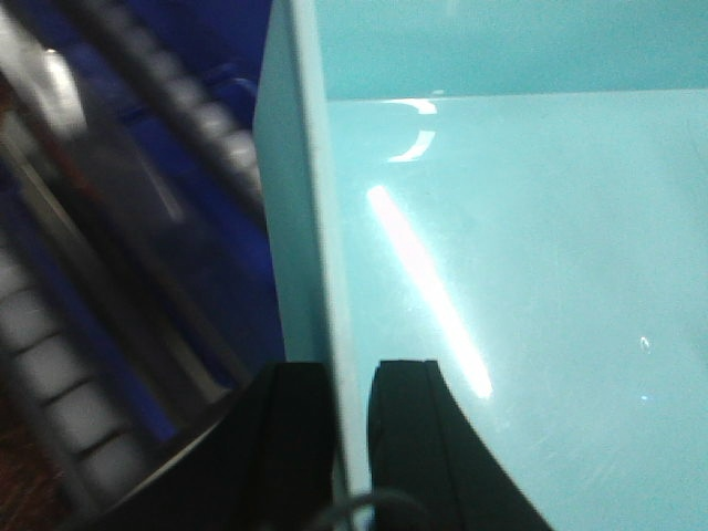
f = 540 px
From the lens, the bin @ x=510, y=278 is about 8.6 in away.
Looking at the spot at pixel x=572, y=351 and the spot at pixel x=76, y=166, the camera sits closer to the spot at pixel x=572, y=351.
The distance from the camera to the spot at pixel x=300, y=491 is 3.1 in.
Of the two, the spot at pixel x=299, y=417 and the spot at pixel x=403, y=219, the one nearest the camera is the spot at pixel x=299, y=417.
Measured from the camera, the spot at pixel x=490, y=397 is 7.9 in away.
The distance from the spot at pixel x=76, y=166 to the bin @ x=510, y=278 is 10.9 in.
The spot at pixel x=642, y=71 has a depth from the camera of 10.0 in.
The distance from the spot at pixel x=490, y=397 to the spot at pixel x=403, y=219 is 2.9 in.
